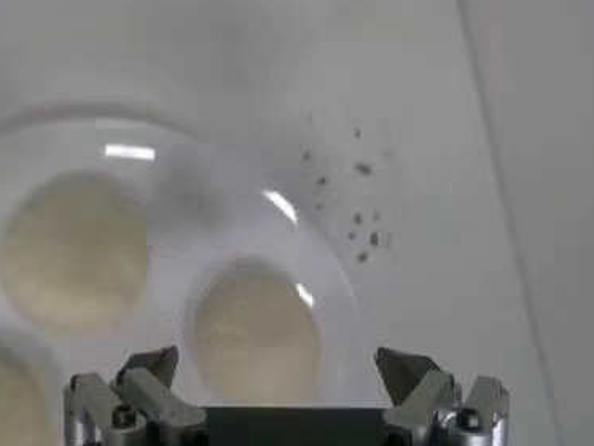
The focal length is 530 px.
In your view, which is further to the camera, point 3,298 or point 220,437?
point 3,298

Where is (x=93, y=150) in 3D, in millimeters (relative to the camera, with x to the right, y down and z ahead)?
(-119, -42, 300)

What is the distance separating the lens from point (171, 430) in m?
0.14

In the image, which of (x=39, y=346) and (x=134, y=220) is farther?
(x=134, y=220)

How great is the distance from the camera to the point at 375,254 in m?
0.41

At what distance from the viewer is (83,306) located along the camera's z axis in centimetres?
29.1

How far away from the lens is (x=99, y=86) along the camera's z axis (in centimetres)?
33.3

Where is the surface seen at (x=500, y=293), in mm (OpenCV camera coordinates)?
(171, 60, 459)

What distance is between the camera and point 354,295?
0.38m

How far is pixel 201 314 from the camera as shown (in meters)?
0.32

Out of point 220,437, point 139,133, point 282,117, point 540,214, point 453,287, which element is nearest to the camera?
point 220,437

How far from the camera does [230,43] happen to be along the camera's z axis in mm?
389

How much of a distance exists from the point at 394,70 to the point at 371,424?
14.28 inches

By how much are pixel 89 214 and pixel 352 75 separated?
0.806 feet

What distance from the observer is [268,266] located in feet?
1.14

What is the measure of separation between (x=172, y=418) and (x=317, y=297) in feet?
0.71

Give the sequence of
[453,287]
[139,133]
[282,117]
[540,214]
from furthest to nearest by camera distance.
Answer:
[540,214], [453,287], [282,117], [139,133]

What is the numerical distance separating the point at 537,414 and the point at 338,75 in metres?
0.32

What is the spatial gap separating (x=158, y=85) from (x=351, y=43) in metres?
0.18

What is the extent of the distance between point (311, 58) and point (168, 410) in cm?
33.3

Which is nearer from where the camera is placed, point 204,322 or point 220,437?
point 220,437

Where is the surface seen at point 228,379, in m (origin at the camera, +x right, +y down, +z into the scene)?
(-0.042, 0.094, 0.312)

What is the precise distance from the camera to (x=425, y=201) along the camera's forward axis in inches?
17.52
